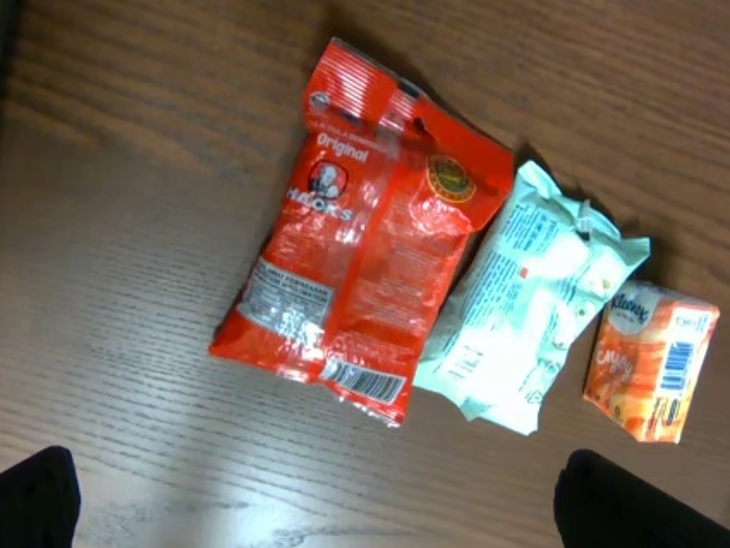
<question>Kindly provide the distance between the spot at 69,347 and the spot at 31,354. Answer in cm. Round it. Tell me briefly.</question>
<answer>About 2 cm apart.</answer>
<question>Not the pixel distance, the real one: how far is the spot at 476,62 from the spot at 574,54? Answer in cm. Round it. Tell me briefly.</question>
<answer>The distance is about 5 cm.</answer>
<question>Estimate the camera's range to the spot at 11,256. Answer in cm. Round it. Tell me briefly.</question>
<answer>That's 27 cm.</answer>
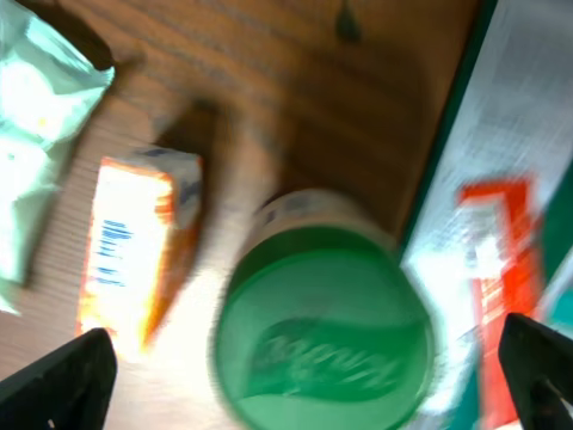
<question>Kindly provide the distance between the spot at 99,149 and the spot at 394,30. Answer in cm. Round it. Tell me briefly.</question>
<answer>About 14 cm apart.</answer>
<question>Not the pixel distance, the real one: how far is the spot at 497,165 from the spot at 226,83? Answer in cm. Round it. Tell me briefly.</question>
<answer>The distance is about 12 cm.</answer>
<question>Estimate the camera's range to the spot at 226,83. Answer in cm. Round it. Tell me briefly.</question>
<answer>That's 17 cm.</answer>
